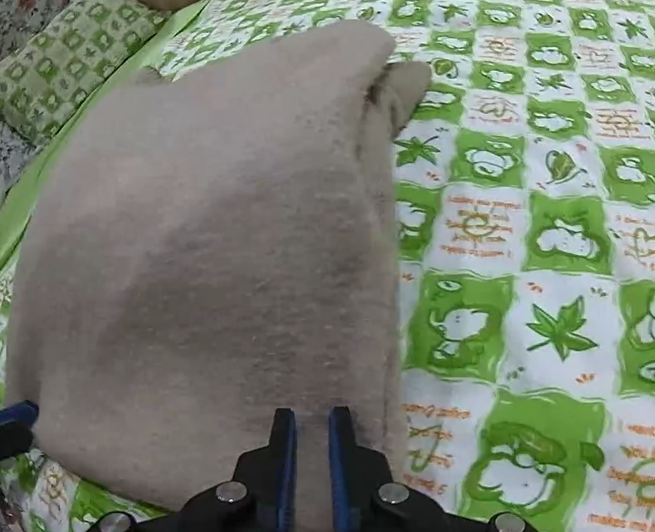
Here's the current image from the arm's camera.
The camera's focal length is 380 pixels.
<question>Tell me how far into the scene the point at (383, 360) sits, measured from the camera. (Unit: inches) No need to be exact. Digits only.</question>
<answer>5</answer>
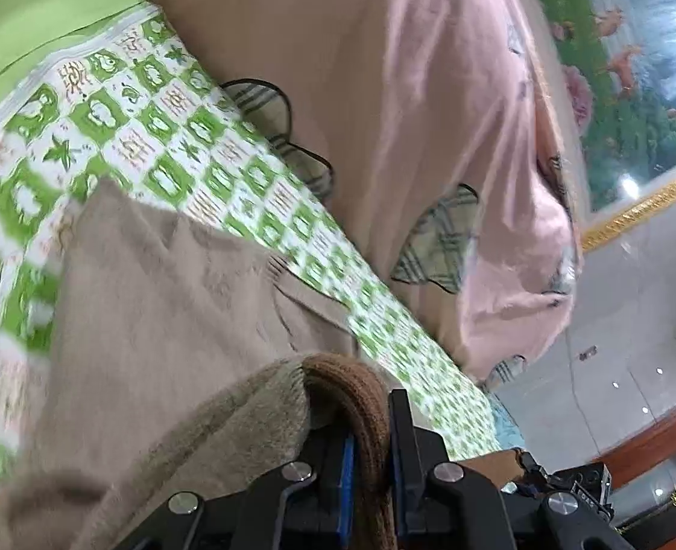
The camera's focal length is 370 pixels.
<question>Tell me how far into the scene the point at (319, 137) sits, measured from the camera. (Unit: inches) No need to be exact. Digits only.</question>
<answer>17</answer>
